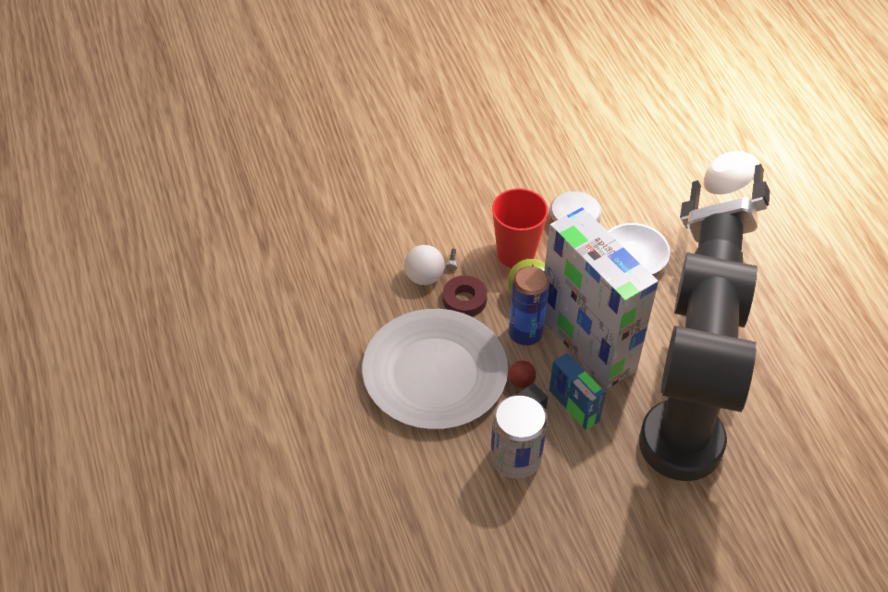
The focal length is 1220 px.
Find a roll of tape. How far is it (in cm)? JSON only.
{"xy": [465, 287], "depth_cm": 192.3}
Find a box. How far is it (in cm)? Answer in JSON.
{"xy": [576, 391], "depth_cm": 174.2}
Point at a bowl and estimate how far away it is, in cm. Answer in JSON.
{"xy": [730, 173], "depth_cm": 192.1}
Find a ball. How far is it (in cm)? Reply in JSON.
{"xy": [522, 374], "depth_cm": 179.3}
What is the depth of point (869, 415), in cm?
180.0
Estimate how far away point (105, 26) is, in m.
2.316
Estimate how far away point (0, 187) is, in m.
2.059
